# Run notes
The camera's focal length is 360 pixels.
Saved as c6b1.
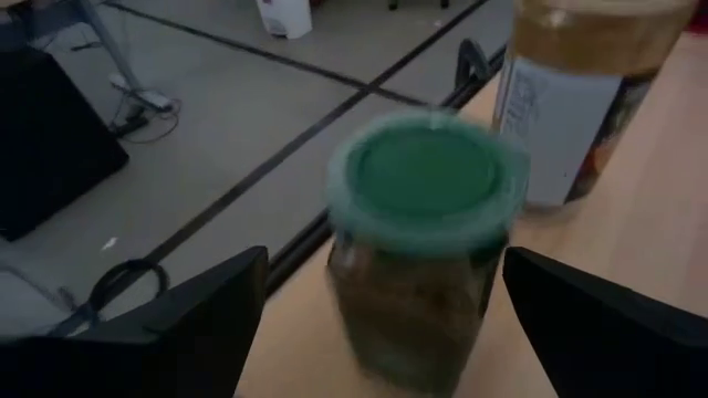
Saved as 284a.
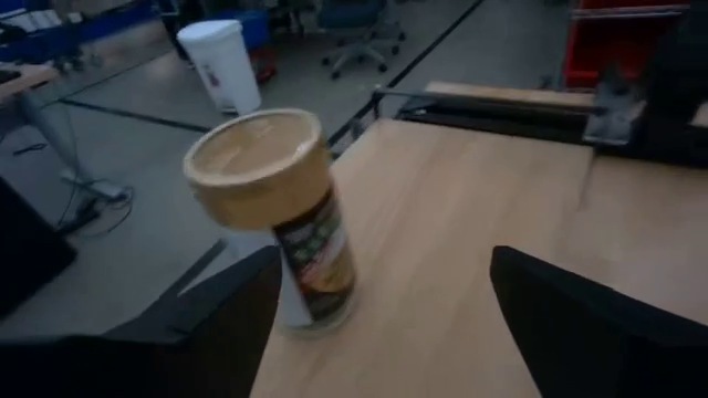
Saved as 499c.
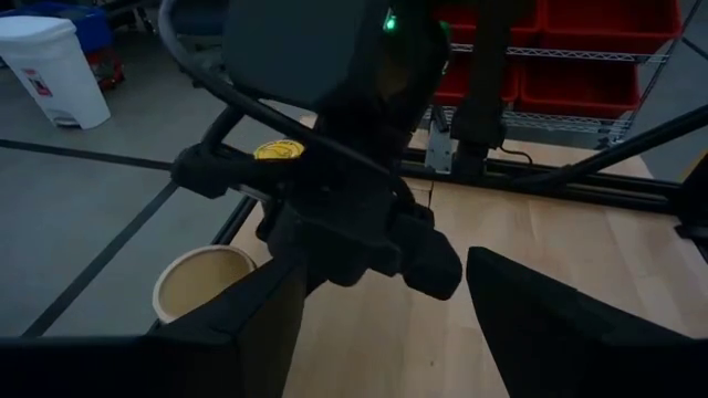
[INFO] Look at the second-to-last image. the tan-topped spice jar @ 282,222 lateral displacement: 0.04m left
